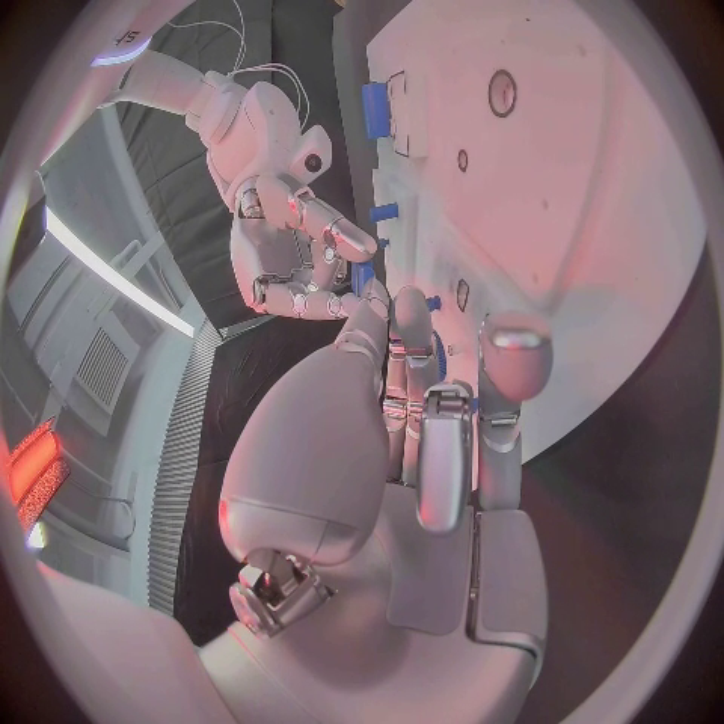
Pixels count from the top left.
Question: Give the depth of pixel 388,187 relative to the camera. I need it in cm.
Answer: Estimated at 25.6 centimetres.

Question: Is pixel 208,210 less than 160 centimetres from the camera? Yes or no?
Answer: yes

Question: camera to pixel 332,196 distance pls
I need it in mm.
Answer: About 824 millimetres.

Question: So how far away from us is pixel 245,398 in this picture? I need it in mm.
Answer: The depth is 1007 millimetres.

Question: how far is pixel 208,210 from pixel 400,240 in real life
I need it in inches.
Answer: Best guess: 41.2 inches.

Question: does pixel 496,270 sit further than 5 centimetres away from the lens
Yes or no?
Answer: yes

